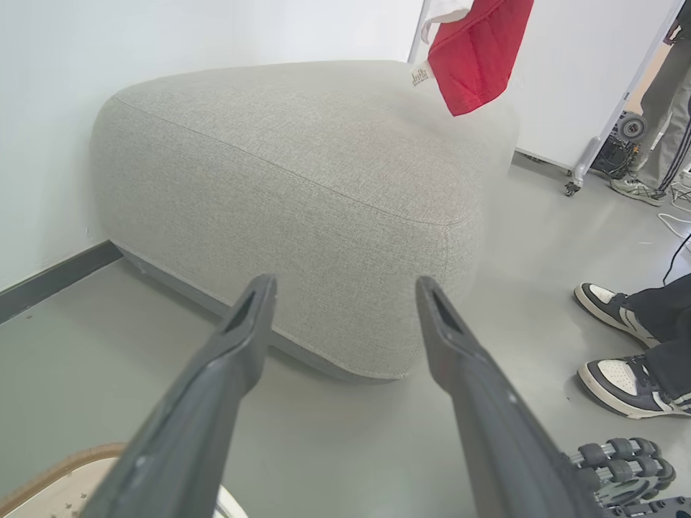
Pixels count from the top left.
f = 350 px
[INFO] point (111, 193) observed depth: 48 cm
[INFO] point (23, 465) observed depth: 35 cm
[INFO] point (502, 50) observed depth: 40 cm
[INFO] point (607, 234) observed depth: 128 cm
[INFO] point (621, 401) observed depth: 59 cm
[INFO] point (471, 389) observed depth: 7 cm
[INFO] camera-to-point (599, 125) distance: 150 cm
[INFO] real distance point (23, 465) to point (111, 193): 35 cm
